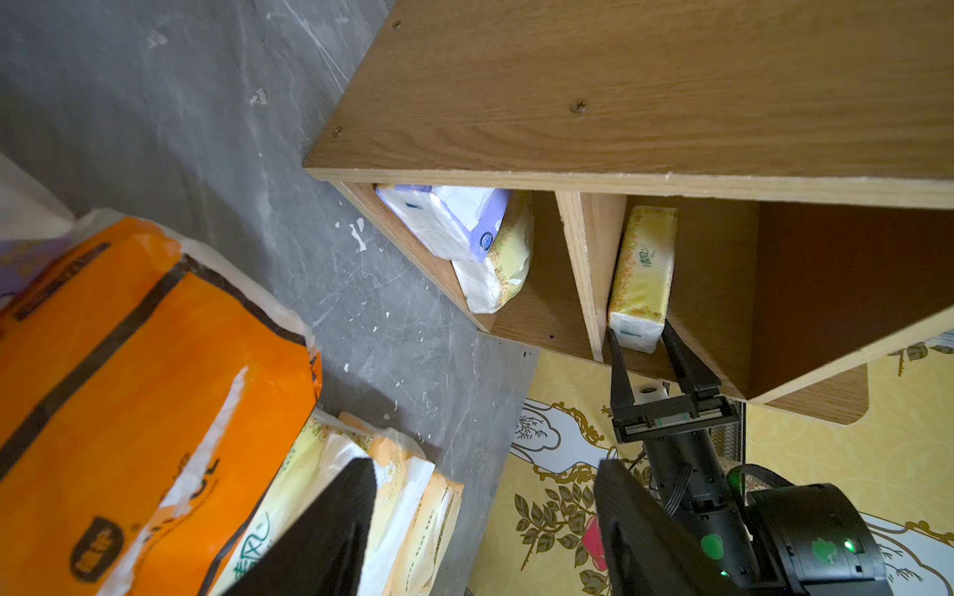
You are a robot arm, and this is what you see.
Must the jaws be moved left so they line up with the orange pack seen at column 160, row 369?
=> Yes.
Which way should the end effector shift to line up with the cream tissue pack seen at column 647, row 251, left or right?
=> From what I can see, right.
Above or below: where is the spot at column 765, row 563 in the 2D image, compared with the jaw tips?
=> In the 2D image, the spot at column 765, row 563 is below the jaw tips.
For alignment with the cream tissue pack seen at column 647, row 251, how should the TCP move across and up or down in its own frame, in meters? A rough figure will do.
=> Shift 0.17 meters right and 0.03 meters down.
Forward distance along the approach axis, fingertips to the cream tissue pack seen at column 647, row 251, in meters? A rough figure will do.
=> 0.26 meters along the approach axis.
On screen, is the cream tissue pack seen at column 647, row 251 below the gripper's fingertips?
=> No.
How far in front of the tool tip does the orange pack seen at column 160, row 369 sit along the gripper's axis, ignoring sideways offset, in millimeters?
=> Estimated 17 millimeters.
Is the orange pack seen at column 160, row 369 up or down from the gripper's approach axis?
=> Move up.
